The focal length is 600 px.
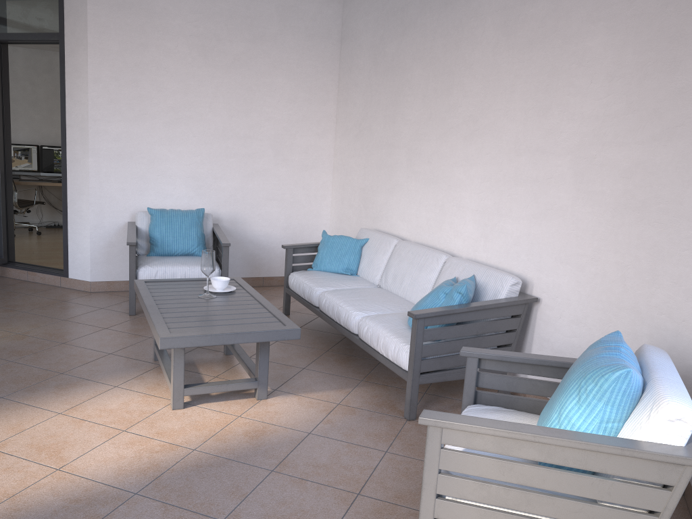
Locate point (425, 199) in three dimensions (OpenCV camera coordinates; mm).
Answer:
(600, -457, 4528)

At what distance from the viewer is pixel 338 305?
4.04m

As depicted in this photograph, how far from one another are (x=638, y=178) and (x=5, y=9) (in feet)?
17.6

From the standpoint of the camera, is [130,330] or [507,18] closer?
[507,18]

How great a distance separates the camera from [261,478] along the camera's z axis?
2.56 metres

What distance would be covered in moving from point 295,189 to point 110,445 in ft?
12.0

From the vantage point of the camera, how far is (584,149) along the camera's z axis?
312 cm

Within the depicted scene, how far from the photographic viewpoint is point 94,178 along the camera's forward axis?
5223 mm

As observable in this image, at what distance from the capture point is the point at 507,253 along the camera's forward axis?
145 inches

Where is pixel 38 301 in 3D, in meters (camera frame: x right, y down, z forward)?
(-2.56, 0.35, 5.00)

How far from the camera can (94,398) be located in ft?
10.6

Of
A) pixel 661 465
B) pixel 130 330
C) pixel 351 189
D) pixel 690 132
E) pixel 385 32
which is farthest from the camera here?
pixel 351 189

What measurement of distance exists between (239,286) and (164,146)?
209 cm

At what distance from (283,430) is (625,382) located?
1744 mm

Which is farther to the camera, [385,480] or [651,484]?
[385,480]

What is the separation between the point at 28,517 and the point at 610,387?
6.81ft

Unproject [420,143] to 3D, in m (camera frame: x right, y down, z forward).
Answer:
(0.57, -0.89, 4.58)

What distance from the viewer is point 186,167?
5.52 metres

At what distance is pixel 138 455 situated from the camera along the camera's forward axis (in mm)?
2678

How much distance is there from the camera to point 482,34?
3.87 metres

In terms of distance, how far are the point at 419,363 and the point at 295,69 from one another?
363cm

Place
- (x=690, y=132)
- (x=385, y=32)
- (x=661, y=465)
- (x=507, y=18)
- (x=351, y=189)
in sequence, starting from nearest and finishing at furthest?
(x=661, y=465) < (x=690, y=132) < (x=507, y=18) < (x=385, y=32) < (x=351, y=189)

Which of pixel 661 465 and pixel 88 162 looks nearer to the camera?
pixel 661 465
